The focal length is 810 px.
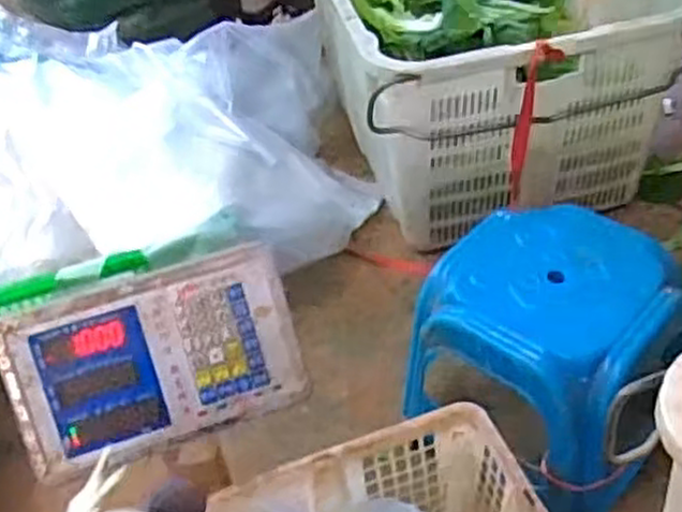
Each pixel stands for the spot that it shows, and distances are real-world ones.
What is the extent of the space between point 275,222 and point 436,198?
23.8 cm

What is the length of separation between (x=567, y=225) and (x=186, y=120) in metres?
0.624

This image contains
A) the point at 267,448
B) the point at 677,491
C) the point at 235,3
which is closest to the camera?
the point at 677,491

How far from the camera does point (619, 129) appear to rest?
1.175 metres

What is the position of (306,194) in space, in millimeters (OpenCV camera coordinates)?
(-57, -100, 1332)

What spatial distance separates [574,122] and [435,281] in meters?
0.404

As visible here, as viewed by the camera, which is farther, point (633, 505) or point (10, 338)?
point (633, 505)

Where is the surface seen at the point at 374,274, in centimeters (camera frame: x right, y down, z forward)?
(5.2, 2.8, 123.4)

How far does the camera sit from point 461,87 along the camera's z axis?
3.413 ft

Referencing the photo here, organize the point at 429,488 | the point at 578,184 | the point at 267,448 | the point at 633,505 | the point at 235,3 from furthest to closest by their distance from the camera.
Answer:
the point at 235,3 > the point at 578,184 > the point at 267,448 > the point at 633,505 > the point at 429,488

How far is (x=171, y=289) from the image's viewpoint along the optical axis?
0.701m

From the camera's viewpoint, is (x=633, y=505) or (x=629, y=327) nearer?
(x=629, y=327)

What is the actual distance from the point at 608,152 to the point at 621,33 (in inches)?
8.52

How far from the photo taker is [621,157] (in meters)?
1.202

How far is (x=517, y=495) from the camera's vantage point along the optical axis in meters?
0.686

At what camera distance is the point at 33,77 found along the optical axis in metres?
1.267

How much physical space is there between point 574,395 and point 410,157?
1.539 ft

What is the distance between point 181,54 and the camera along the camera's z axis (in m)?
1.284

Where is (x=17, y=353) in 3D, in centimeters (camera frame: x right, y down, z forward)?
(-26.5, 8.0, 67.8)

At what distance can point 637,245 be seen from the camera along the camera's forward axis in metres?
0.892

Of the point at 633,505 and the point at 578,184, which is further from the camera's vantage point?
the point at 578,184

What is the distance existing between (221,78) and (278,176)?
0.176 meters

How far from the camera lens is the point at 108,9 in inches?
63.79
